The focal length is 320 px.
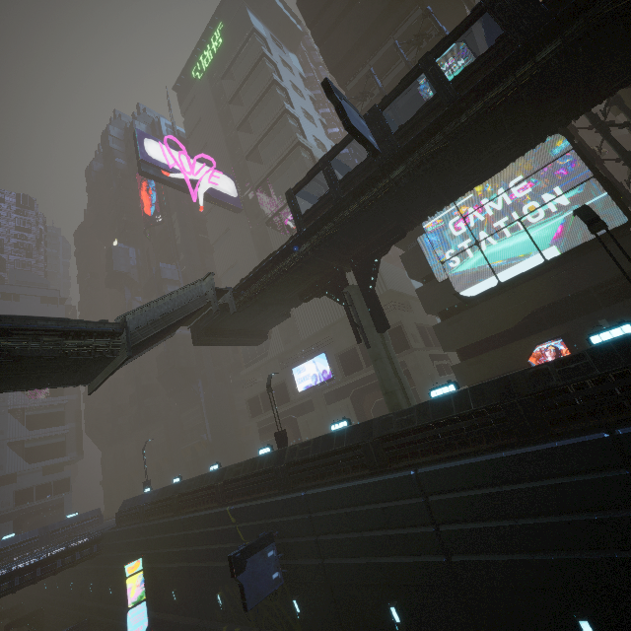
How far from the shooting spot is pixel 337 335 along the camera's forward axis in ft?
108

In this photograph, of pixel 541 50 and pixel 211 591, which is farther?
pixel 211 591

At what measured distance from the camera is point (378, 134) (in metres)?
14.6

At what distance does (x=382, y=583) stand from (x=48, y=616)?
51879 mm

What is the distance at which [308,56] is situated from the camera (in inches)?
2928

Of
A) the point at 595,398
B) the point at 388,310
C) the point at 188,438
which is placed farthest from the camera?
the point at 188,438

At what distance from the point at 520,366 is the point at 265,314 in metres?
16.7

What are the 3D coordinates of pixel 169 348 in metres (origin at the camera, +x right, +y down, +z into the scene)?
(-22.54, 5.08, 48.56)

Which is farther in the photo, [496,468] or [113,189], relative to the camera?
[113,189]

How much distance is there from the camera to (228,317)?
21.7 meters

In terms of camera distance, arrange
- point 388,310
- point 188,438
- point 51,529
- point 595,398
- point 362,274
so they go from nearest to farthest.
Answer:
1. point 595,398
2. point 362,274
3. point 388,310
4. point 51,529
5. point 188,438

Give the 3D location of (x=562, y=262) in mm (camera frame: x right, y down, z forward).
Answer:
(14947, -3192, 19094)

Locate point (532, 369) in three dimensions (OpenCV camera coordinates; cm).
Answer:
(733, 181, 1063)

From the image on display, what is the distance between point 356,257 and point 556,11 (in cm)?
1186

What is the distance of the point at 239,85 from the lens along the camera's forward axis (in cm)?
4847

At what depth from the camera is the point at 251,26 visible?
47.5 metres

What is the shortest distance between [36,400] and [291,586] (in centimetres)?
7120

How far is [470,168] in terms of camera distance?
14703 mm

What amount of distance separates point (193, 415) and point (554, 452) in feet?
158

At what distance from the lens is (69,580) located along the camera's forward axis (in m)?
35.7

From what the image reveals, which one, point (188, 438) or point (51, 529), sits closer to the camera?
point (51, 529)

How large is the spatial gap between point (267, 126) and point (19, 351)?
4182 cm

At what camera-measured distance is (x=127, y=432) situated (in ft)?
195
